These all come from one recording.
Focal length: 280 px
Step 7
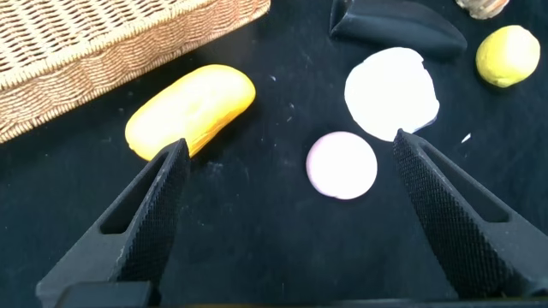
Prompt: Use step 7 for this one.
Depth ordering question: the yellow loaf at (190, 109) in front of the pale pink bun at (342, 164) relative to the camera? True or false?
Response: True.

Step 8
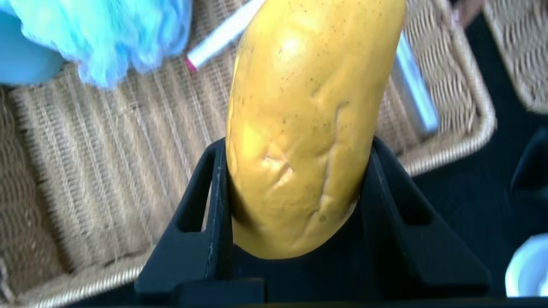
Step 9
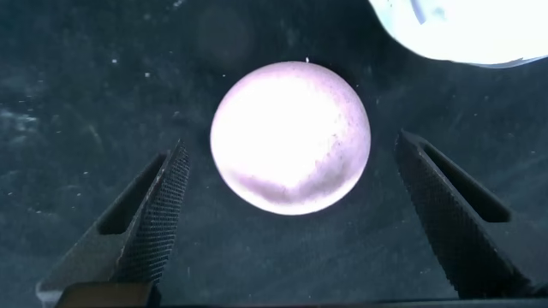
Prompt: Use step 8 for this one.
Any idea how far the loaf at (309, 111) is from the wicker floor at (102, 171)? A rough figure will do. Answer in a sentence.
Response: The direct distance between the loaf at (309, 111) and the wicker floor at (102, 171) works out to 260 mm.

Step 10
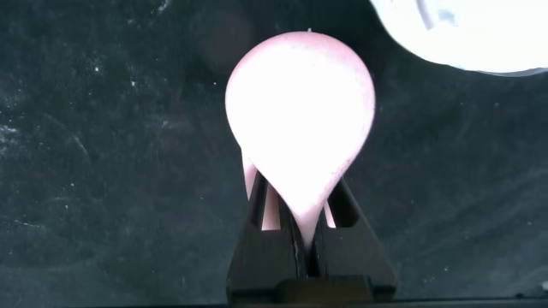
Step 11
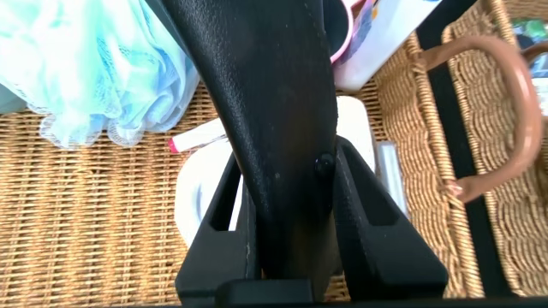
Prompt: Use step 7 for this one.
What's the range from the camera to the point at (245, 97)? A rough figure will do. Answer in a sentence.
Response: The camera is separated from the point at (245, 97) by 255 mm.

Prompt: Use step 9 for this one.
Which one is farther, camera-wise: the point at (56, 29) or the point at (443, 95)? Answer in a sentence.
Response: Of the pair the point at (56, 29) and the point at (443, 95), the one farther out is the point at (443, 95).

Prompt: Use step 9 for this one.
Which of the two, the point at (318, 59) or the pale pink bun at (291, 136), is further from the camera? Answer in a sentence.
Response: Between the pale pink bun at (291, 136) and the point at (318, 59), the one that lies farther from the camera is the point at (318, 59).

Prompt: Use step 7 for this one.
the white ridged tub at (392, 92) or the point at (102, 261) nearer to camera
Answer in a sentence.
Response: Looking at the white ridged tub at (392, 92) and the point at (102, 261), the camera sits closer to the point at (102, 261).

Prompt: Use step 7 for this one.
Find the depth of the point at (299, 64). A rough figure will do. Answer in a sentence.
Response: The point at (299, 64) lies at roughly 319 mm from the camera.

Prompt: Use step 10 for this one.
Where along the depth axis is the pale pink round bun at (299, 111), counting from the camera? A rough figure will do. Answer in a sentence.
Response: From where the picture was taken, the pale pink round bun at (299, 111) is about 81 mm away.

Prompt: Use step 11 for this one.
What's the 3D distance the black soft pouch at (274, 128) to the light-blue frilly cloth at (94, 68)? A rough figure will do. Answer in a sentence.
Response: Taking depth into account, the black soft pouch at (274, 128) and the light-blue frilly cloth at (94, 68) are 138 mm apart.

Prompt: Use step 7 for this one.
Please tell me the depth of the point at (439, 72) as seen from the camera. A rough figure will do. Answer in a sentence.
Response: The distance from the camera to the point at (439, 72) is 373 mm.

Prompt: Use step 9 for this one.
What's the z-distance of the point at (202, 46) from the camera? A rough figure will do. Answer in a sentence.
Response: Measured from the camera, the point at (202, 46) is 120 mm away.

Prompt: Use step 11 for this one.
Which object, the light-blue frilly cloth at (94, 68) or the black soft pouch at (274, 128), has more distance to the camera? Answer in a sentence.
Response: Between the light-blue frilly cloth at (94, 68) and the black soft pouch at (274, 128), the object deeper in the scene is the light-blue frilly cloth.

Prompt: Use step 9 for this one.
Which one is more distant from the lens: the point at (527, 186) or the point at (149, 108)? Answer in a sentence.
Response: Between the point at (527, 186) and the point at (149, 108), the greater distance from the camera belongs to the point at (527, 186).

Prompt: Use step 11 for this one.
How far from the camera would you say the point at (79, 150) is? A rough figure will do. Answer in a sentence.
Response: The depth of the point at (79, 150) is 239 mm.

